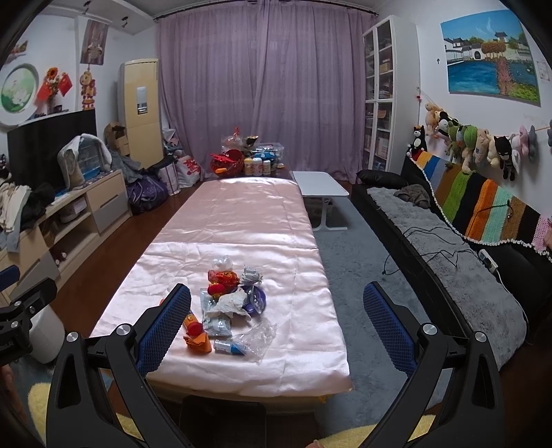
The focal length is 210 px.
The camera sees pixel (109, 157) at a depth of 134cm.
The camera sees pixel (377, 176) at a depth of 169cm.
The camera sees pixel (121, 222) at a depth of 156cm.
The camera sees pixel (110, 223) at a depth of 141cm.
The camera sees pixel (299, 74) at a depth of 198cm.
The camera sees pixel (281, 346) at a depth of 33cm.
